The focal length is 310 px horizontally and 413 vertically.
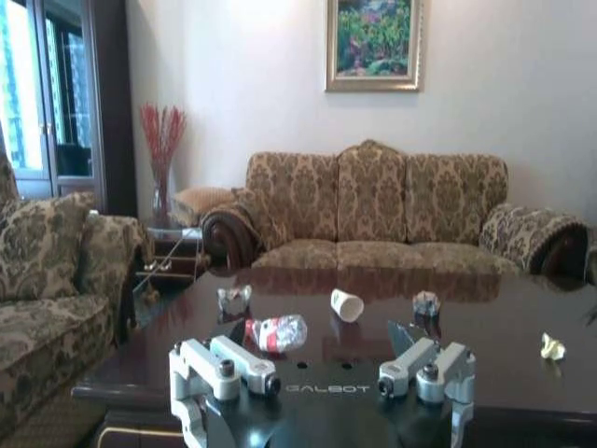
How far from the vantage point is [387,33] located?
2529mm

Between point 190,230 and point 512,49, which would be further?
point 512,49

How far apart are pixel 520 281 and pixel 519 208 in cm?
91.0

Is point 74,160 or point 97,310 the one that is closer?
point 97,310

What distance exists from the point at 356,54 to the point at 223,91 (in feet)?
3.90

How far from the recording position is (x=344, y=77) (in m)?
2.60

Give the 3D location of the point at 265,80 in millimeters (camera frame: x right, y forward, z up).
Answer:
(-330, 2664, 951)

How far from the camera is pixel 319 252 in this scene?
6.374 feet

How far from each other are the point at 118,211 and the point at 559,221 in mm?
3162

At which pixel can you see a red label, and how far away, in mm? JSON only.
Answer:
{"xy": [271, 341], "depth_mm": 778}

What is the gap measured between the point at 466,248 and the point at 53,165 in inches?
126.55

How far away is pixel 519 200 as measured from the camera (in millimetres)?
2550

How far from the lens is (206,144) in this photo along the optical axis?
9.046ft

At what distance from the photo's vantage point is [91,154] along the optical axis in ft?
7.94

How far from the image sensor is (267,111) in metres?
2.69

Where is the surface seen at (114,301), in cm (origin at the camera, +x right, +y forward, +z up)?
(-83.8, 133.7, -25.6)

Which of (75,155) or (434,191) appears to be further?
(75,155)

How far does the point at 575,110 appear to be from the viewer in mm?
2466
